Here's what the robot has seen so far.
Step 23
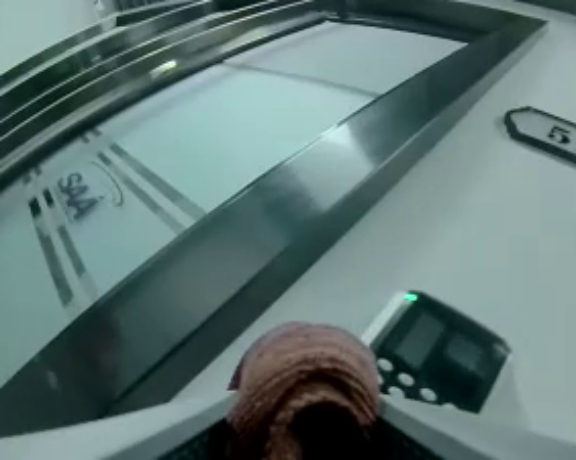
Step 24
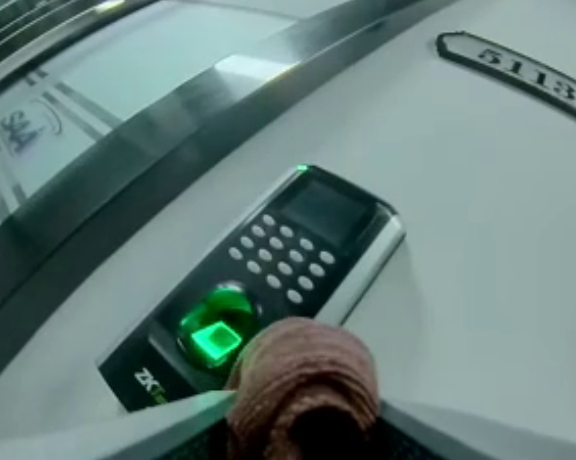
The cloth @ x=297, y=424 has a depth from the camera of 73 mm.
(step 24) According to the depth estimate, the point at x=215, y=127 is 240 mm from the camera.
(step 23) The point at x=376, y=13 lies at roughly 1110 mm from the camera.
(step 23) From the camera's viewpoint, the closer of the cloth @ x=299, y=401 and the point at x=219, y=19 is the cloth @ x=299, y=401.
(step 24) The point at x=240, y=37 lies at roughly 536 mm from the camera.
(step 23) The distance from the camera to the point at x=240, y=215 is 254 mm.
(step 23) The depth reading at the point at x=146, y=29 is 1445 mm.
